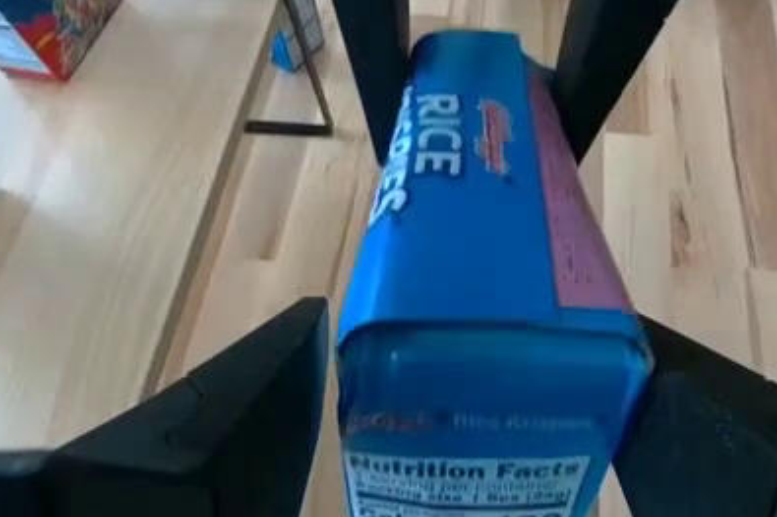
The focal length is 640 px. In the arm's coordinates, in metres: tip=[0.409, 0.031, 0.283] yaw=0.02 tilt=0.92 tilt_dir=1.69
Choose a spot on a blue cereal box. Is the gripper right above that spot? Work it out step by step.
Blue cereal box: pixel (494, 356)
Going straight down, the gripper lands at: (464, 328)
Error right in the image ~ 0.005 m
Error up in the image ~ -0.015 m
Image right, in the arm's axes = (cos(yaw), sin(yaw)) = (cos(0.02), sin(0.02)) = (1.000, 0.020)
Image up, in the arm's axes = (-sin(yaw), cos(yaw)) = (-0.020, 1.000)
Move = error right * image right + error up * image up = 0.005 * (1.000, 0.020) + (-0.015) * (-0.020, 1.000) = (0.005, -0.015) m
Target = tip + move = (0.409, 0.031) + (0.005, -0.015) = (0.414, 0.016) m
Distance to move = sqrt(0.005**2 + (-0.015)**2) = 0.016 m
Lined up (within 0.02 m)? 0.016 < 0.02, so yes
